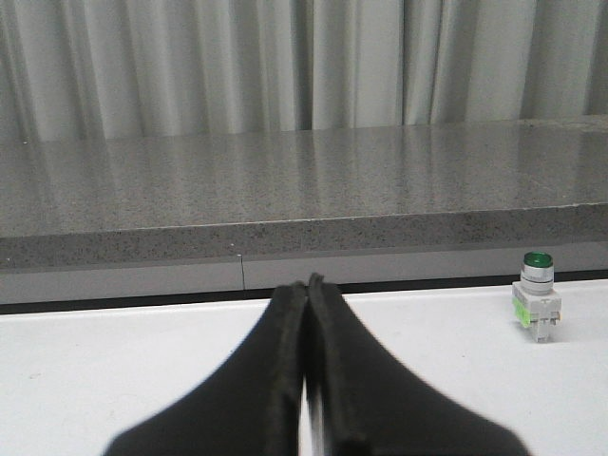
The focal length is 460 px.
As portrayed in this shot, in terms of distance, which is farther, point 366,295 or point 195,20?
point 195,20

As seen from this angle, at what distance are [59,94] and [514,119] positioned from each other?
3.627 feet

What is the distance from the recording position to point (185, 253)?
520 millimetres

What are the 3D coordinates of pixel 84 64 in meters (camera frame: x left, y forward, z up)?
(0.519, 1.105, 0.336)

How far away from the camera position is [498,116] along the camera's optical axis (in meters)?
1.184

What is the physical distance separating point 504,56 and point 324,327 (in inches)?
47.84

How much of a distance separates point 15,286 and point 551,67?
1.226 m

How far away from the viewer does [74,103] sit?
114.9 cm

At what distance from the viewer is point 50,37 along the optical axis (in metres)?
1.081

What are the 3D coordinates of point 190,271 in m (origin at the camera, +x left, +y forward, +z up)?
(0.132, 0.538, -0.074)

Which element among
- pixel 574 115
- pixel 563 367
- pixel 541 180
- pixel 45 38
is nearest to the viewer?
pixel 563 367

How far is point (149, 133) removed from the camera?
3.862 feet

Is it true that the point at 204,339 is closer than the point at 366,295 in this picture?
Yes

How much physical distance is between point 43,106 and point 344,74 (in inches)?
28.29

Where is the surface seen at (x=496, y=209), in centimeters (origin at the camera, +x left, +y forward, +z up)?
(-21.0, 51.4, -0.3)

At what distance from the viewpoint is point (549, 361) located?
414mm

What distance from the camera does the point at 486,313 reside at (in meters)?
0.494

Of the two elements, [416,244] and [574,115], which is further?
[574,115]

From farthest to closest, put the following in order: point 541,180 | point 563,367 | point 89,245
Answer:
point 541,180 > point 89,245 > point 563,367

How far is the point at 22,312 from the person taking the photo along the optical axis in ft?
1.782

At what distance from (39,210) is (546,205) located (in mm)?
608

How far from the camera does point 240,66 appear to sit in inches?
43.57

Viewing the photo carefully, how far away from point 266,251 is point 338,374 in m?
0.450
